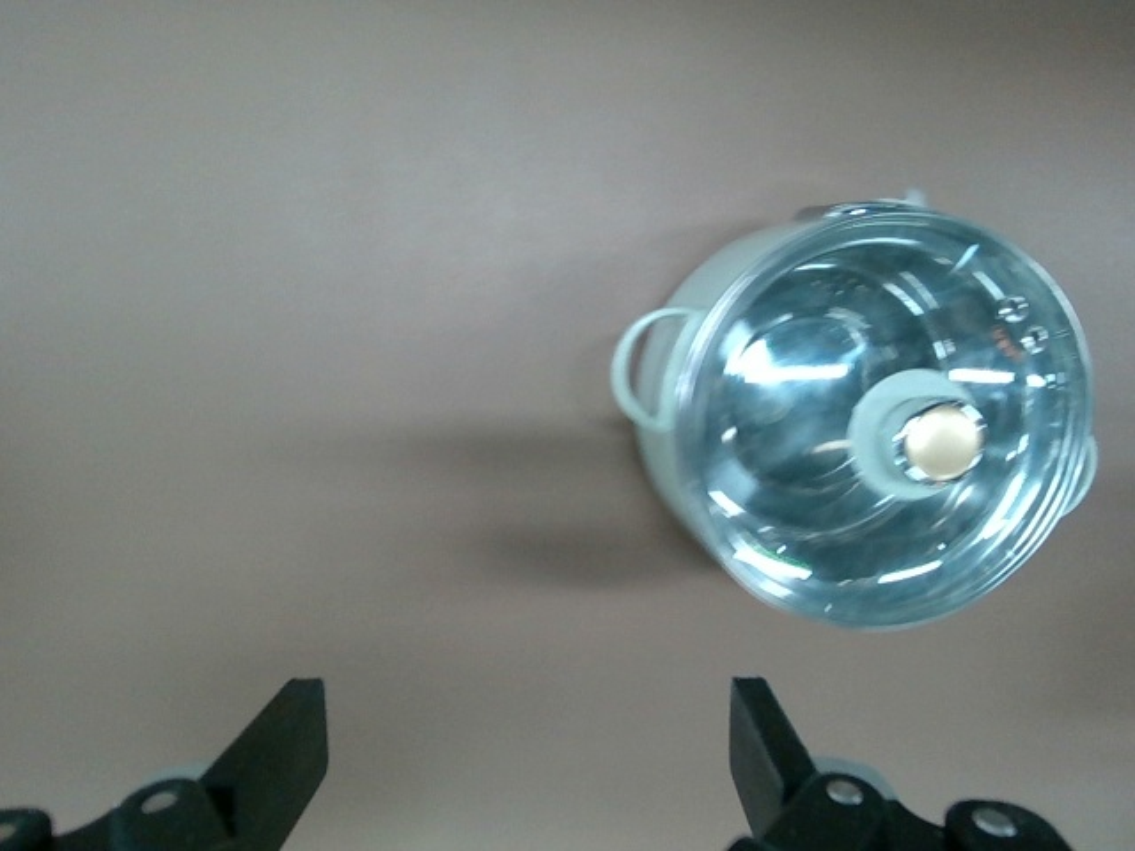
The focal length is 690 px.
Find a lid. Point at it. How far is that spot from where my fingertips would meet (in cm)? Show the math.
Where the fingertips would meet: pixel (529, 693), depth ≈ 16.4 cm
Lid: pixel (884, 421), depth ≈ 34.7 cm
Forward = object depth - fingertip depth = 34.7 - 16.4 = 18.3 cm
Right of the fingertips ≈ 16.8 cm
Down from the fingertips ≈ -6.8 cm
Total distance = √(forward² + right² + down²) = √(18.3² + 16.8² + (-6.8)²) = 25.8 cm
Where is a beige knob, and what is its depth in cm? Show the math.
Position in the image: (944, 438)
Edges: (901, 443), (983, 443)
Span in the image = 983 - 901 = 82 px
Actual span ≈ 4.1 cm
Distance from the camera = focal length · actual span / span in the image = 690 · 4.1 / 82 = 34.5 cm
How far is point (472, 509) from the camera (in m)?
0.52
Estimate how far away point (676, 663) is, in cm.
55.4
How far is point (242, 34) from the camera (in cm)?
45.3
